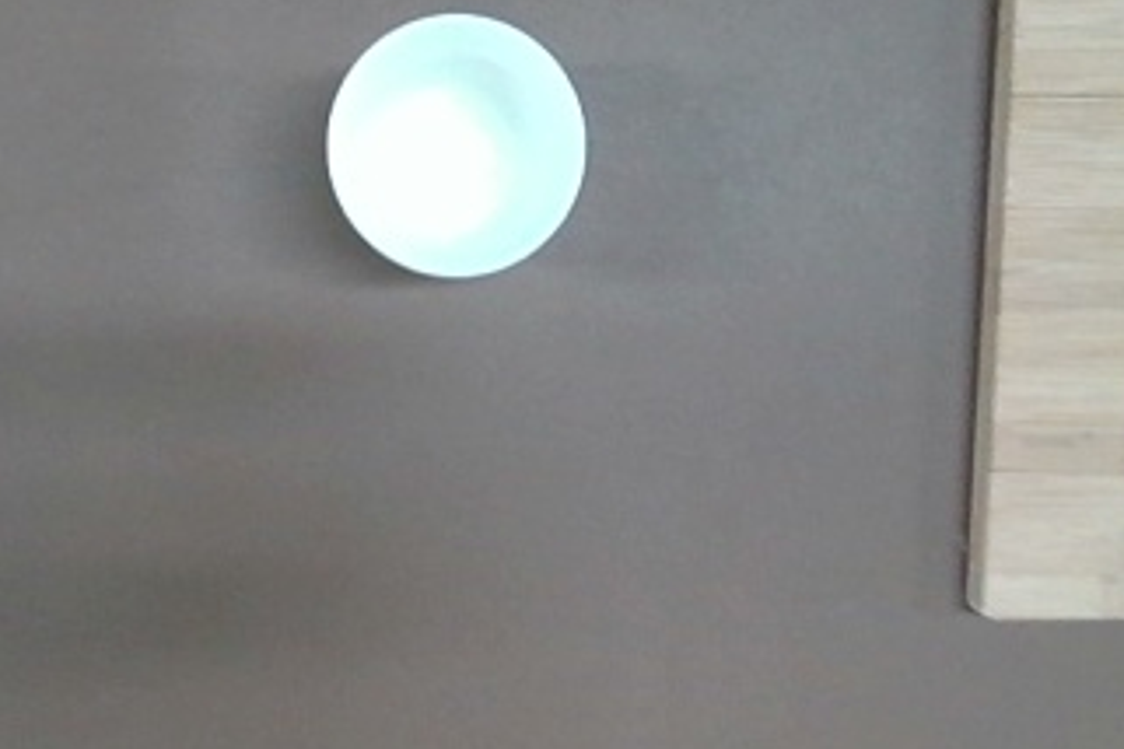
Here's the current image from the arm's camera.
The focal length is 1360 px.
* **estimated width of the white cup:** 81 mm
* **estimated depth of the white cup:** 465 mm
